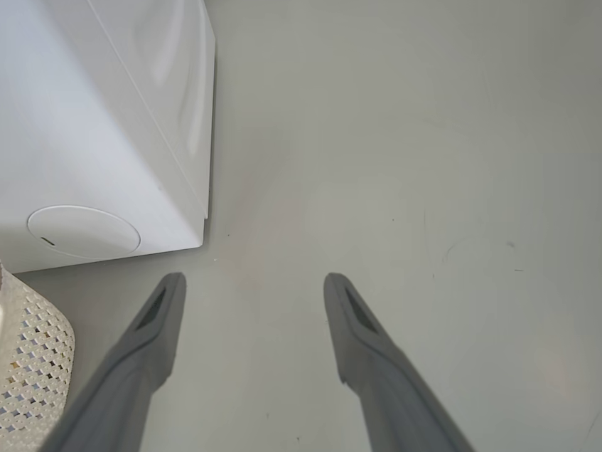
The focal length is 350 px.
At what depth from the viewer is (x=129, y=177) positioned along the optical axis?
0.26m

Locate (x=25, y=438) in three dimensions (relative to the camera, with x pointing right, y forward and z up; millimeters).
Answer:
(-224, 249, -176)

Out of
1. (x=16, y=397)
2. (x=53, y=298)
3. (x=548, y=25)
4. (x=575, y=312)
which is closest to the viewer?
(x=16, y=397)

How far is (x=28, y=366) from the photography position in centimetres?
25.8

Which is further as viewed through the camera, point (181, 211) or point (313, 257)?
point (313, 257)

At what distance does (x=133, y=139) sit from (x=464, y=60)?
44.2 cm

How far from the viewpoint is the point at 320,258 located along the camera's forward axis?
365 millimetres

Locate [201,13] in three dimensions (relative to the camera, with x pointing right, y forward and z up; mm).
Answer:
(-145, 495, 312)

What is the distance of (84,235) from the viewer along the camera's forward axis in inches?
12.54

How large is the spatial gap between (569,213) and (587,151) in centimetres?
8.3

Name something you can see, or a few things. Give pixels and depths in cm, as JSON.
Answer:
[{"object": "washing machine", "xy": [1, 113], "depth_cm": 18.9}]

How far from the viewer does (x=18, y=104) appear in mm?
186

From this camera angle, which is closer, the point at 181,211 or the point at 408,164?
the point at 181,211

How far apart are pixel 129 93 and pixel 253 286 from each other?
0.21 m

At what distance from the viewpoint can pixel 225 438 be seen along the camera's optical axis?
28.9cm

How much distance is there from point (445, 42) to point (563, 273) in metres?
0.34

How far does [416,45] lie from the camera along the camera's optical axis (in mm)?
517

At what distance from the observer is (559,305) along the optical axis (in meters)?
0.32
